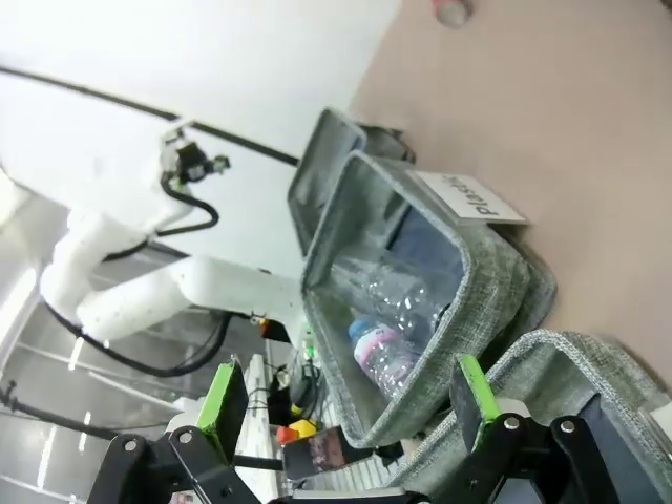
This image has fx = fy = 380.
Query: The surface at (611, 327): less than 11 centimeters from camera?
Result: no
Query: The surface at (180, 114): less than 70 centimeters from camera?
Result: no
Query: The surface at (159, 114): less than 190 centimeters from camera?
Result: yes
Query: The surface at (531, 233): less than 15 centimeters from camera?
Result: no
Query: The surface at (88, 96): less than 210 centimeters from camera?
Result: yes
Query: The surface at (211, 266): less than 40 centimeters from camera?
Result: no
